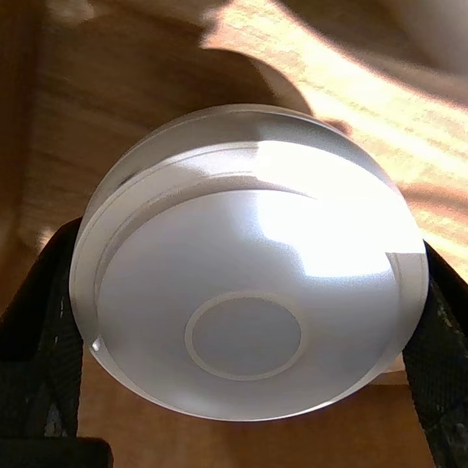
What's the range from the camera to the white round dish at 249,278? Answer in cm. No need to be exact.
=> 8 cm
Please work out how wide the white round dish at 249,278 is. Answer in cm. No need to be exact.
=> 7 cm
